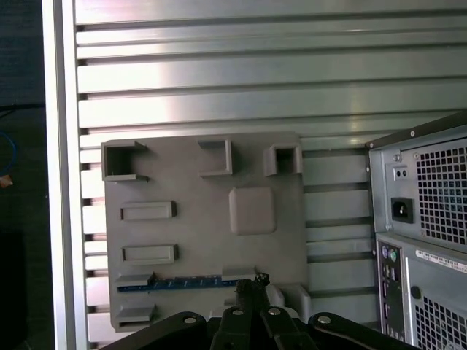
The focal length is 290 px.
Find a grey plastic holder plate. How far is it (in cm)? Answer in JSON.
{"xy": [206, 215], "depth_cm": 31.7}
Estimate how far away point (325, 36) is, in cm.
33.3
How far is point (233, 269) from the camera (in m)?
0.312
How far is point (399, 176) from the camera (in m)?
0.292
